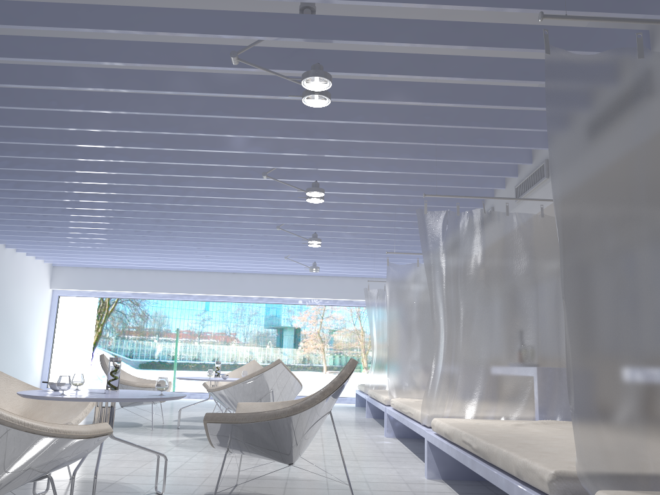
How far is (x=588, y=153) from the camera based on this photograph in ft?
6.35

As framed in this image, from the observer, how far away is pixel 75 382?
10.3ft

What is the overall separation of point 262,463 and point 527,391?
1949 millimetres

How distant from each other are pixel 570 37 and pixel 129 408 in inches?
301

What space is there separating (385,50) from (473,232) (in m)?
1.53

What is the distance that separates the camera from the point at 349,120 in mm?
4154

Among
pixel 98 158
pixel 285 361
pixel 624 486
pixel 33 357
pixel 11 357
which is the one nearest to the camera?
pixel 624 486

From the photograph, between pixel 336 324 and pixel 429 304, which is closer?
pixel 429 304

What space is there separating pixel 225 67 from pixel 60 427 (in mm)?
2293

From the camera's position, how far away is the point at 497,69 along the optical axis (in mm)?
3500

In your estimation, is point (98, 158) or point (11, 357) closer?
point (98, 158)

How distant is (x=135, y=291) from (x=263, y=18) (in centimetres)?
904

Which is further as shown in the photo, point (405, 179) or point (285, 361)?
point (285, 361)

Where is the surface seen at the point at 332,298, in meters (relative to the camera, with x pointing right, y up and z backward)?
(0.04, -1.01, -11.29)

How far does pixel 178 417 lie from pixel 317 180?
9.63 feet

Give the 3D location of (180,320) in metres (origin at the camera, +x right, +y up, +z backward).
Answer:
(-3.36, -1.65, -12.87)

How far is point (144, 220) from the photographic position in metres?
7.54

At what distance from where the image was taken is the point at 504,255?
164 inches

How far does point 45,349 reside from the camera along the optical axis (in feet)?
36.3

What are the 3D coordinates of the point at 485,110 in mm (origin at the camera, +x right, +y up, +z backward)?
(1140, 1007, -4202)

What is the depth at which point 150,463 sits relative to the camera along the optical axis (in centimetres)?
403

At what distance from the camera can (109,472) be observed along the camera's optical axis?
3.66 metres

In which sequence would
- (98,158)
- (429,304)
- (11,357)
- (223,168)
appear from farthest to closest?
(11,357) → (429,304) → (223,168) → (98,158)
